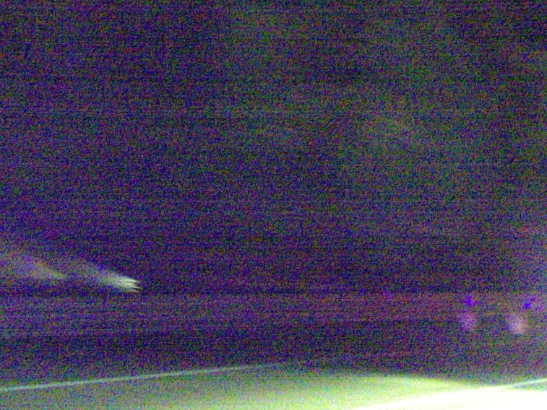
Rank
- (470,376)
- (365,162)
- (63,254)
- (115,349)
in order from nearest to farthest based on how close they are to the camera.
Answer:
(470,376) → (115,349) → (63,254) → (365,162)

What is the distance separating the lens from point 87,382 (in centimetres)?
960

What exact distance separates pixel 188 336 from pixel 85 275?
3701 mm

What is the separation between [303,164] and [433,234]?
680 centimetres

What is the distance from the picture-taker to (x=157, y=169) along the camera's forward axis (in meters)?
19.7

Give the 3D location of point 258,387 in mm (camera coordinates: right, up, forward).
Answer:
(-200, -2315, 9312)

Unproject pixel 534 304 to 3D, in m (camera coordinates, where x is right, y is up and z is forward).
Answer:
(8.79, -3.20, 23.83)

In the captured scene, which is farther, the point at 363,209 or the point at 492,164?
the point at 492,164

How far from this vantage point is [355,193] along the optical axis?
2415 centimetres

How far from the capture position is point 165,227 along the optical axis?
1960cm

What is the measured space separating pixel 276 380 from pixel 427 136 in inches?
697

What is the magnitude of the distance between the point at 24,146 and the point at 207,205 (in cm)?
555

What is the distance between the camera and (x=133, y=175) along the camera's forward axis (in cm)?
1912

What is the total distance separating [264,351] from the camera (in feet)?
44.8

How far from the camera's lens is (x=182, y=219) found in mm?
19985

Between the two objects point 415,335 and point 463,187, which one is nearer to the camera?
point 415,335

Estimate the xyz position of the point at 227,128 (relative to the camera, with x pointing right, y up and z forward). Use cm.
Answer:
(-134, 212, 2133)

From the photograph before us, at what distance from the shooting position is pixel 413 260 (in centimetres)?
2492

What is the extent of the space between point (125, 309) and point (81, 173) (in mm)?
4904

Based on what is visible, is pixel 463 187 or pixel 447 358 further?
pixel 463 187

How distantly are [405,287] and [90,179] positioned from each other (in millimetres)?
11685

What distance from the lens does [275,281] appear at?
21384 millimetres

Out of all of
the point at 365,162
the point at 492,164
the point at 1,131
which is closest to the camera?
the point at 1,131
